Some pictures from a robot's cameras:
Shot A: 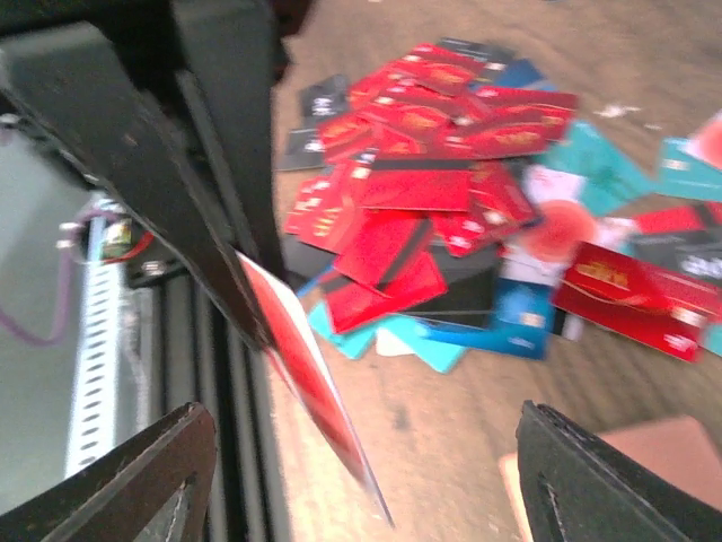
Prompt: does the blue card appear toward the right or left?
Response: Right.

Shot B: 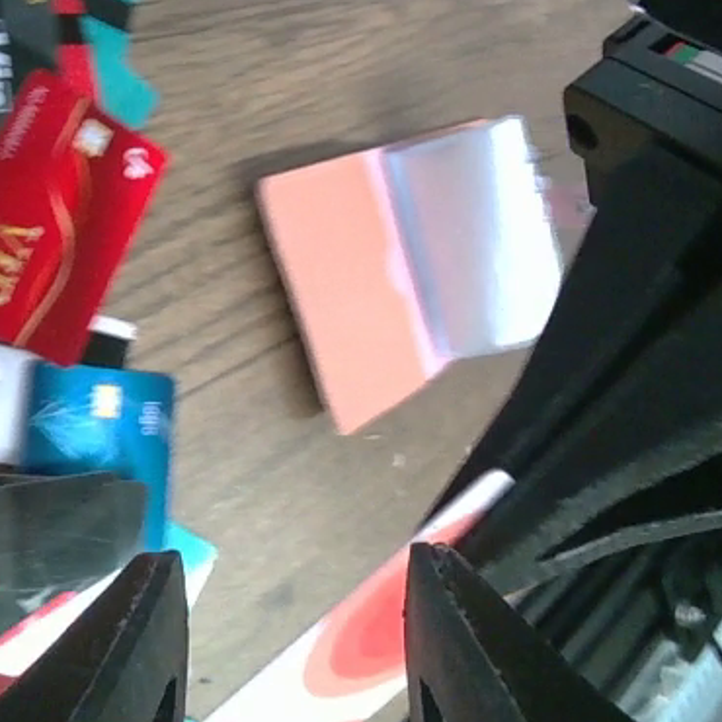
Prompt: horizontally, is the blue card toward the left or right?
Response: Left.

